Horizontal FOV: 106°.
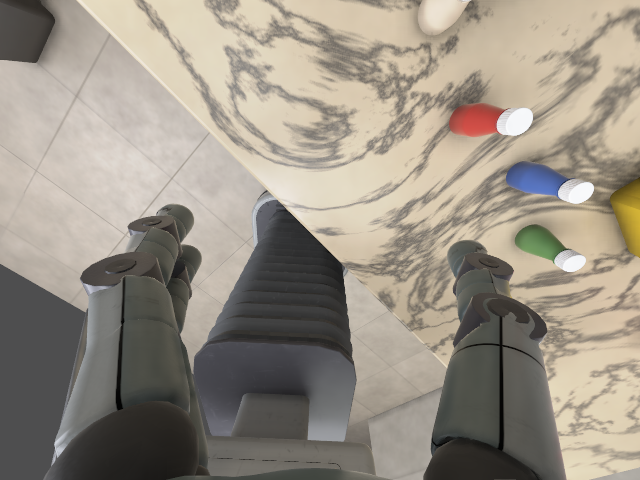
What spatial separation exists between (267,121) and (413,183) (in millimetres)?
246

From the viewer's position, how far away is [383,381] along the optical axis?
2.011 metres

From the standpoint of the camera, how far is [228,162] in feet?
3.987

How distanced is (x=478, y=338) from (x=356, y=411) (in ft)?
8.783

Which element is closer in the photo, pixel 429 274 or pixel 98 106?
pixel 429 274

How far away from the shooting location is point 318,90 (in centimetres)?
33.3

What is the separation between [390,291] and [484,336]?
1.457 feet

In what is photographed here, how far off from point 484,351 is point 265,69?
38.5 centimetres

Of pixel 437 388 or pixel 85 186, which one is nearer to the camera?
pixel 85 186

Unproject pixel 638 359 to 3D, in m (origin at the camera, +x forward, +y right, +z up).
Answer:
(0.573, 0.759, -0.285)

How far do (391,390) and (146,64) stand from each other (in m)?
2.470

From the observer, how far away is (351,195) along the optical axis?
401mm

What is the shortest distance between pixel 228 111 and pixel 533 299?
66.7 cm

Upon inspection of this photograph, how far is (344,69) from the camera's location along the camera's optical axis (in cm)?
32.2

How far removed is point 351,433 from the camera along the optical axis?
240.4 cm

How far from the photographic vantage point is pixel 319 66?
0.321 metres

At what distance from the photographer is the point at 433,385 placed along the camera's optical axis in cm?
202.4

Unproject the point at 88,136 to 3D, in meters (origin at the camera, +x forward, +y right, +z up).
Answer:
(1.170, -1.127, 0.504)

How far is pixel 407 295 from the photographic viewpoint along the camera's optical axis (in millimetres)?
496

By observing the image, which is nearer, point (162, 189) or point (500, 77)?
point (500, 77)

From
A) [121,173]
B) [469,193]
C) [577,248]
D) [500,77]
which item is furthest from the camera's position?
[121,173]

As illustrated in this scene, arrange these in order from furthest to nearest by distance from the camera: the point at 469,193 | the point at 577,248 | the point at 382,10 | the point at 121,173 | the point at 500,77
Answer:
the point at 121,173 → the point at 577,248 → the point at 469,193 → the point at 500,77 → the point at 382,10

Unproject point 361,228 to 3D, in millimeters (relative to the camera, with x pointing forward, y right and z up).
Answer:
(428, 74, 21)
